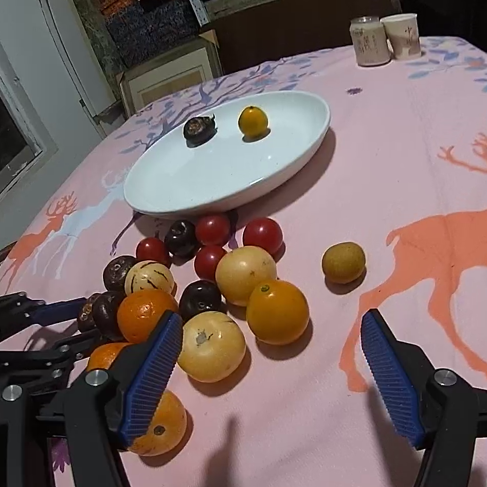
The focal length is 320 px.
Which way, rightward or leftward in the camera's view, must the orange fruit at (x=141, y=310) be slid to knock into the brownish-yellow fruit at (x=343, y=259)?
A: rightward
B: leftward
A
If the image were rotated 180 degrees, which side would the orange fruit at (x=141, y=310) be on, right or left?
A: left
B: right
B
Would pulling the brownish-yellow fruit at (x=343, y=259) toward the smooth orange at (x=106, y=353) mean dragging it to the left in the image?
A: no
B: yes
B
